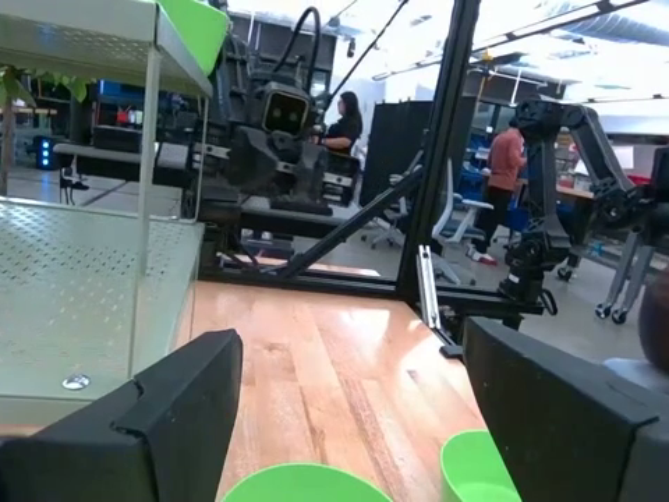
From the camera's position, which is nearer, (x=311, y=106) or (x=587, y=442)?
(x=587, y=442)

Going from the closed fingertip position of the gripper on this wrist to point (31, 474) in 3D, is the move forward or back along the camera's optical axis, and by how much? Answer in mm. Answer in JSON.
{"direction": "back", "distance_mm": 72}

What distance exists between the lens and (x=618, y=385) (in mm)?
70

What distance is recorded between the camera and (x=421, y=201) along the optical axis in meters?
0.773

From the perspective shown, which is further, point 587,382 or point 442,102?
point 442,102

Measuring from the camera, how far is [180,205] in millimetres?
729

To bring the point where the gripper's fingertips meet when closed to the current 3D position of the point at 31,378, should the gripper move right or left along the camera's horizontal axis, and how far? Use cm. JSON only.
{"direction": "left", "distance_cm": 12.1}

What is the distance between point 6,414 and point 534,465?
0.173 metres

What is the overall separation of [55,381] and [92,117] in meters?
1.035

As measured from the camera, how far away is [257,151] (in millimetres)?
425

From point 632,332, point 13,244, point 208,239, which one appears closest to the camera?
point 13,244

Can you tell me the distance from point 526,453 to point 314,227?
3.369 ft

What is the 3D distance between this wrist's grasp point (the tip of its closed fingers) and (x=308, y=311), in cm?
58.8

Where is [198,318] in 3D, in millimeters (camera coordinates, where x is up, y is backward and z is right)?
(-91, -599, -184)

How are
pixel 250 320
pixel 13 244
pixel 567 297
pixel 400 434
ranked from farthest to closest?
pixel 567 297 > pixel 250 320 > pixel 400 434 > pixel 13 244

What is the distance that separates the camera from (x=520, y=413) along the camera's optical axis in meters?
0.084

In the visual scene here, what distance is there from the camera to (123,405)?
64 mm

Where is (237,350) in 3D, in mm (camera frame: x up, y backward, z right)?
(-21, -96, -21)

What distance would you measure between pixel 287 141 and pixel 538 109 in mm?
522

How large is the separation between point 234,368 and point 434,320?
0.658 meters

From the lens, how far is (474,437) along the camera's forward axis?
38.0cm

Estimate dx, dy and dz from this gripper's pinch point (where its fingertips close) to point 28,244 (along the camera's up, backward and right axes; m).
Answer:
(0.025, -0.191, -0.218)

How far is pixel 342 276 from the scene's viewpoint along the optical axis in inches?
32.72

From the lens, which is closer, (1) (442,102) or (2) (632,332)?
(1) (442,102)

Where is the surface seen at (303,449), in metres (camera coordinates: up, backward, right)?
(-0.171, -0.385, -0.028)

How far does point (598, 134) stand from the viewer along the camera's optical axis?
763 millimetres

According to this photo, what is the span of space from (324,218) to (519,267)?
45.4 centimetres
